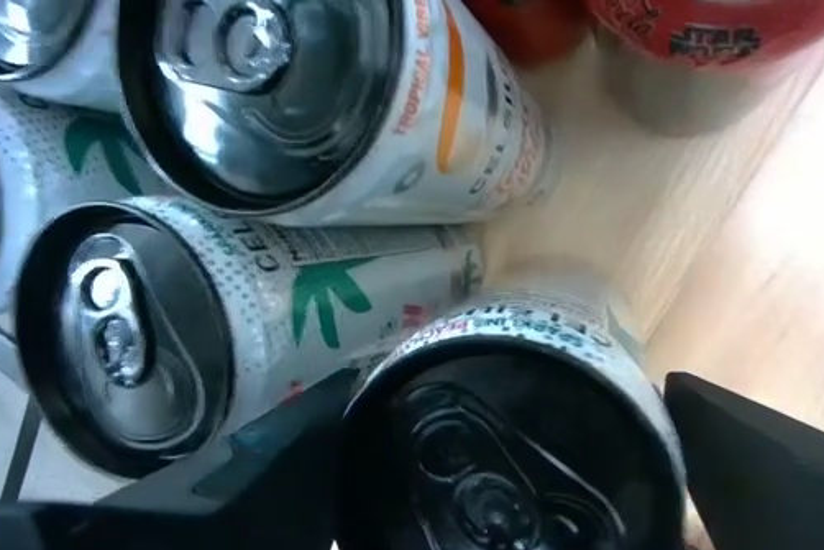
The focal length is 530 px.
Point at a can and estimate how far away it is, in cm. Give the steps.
Position in the image: (511, 476)
Edge pixels: (342, 429), (673, 429)
Size in the image = 673 - 342 = 331 px
True size ≈ 5.2 cm
Distance = focal length · true size / size in the image = 530 · 5.2 / 331 = 8.3 cm
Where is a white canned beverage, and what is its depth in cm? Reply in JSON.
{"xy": [324, 112], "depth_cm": 8.1}
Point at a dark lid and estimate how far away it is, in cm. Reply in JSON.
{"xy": [258, 76], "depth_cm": 8.2}
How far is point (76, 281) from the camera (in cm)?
10.1
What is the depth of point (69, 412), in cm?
10.5
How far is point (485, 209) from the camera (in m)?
0.162
